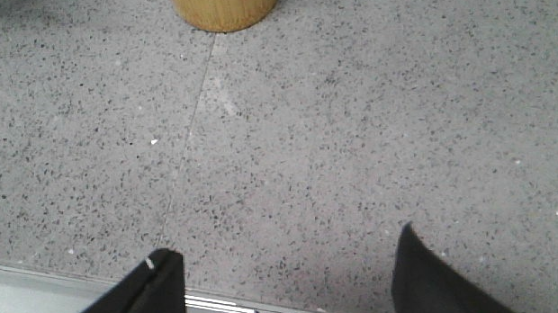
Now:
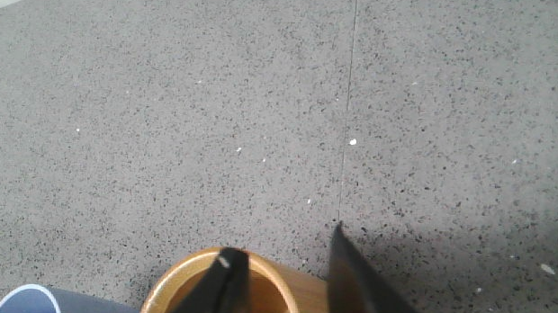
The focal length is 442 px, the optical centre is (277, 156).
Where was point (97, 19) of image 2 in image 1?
out of view
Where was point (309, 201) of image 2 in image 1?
out of view
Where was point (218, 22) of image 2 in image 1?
out of view
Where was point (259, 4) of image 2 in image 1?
out of view
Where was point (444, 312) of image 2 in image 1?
out of view
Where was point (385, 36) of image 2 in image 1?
out of view
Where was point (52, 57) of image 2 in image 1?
out of view
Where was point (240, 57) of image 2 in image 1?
out of view
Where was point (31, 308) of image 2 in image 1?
out of view
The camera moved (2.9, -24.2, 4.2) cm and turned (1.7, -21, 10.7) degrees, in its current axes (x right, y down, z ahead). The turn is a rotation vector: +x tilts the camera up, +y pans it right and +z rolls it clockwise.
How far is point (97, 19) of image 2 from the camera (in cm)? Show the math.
Match in image 1: out of view, so can't triangulate
Estimated depth ≈ 56.3 cm
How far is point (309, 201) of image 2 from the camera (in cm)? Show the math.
Match in image 1: out of view, so can't triangulate
Estimated depth ≈ 33.2 cm
